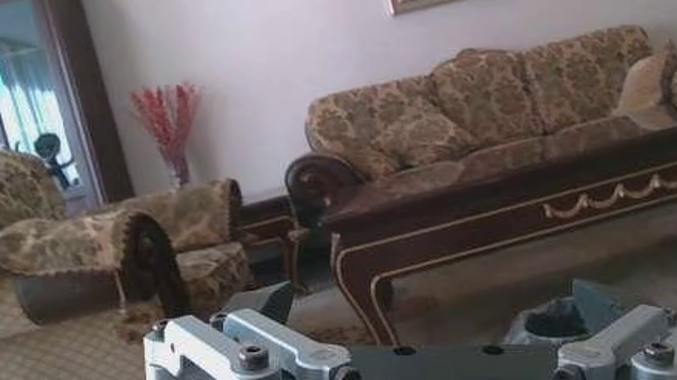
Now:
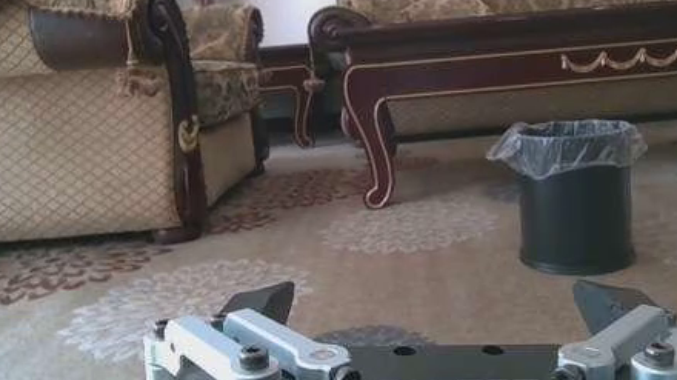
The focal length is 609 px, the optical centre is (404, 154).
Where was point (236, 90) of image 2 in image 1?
[227, 284]
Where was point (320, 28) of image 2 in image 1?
[297, 178]
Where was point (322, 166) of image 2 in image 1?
[321, 325]
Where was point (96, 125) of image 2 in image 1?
[93, 369]
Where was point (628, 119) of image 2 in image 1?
hidden
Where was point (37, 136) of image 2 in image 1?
out of view
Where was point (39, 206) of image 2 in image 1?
out of view
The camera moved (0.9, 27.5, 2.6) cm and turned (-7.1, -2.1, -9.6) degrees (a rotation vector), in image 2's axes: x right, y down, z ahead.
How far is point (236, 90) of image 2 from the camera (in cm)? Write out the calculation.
In image 1: (227, 284)
Lens distortion: small
With the camera's turn undone = (227, 284) rotated by (7.1, 2.1, 9.6) degrees = (241, 178)
Disparity in y = 178 - 90 = 88 px
Pixels from centre = 178 - 154 = 24 px
Depth = (focal length × move down - pixels from centre × move ahead) / disparity = (609 × 27.5 - 24 × 2.6) / 88 = (16747.5 - 62.4) / 88 = 16685.1 / 88 = 189.6 cm
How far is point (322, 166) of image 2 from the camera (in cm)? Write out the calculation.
In image 1: (321, 325)
Lens distortion: small
With the camera's turn undone = (321, 325) rotated by (7.1, 2.1, 9.6) degrees = (325, 232)
Disparity in y = 232 - 166 = 66 px
Pixels from centre = 232 - 154 = 78 px
Depth = (focal length × move down - pixels from centre × move ahead) / disparity = (609 × 27.5 - 78 × 2.6) / 66 = (16747.5 - 202.8) / 66 = 16544.7 / 66 = 250.7 cm
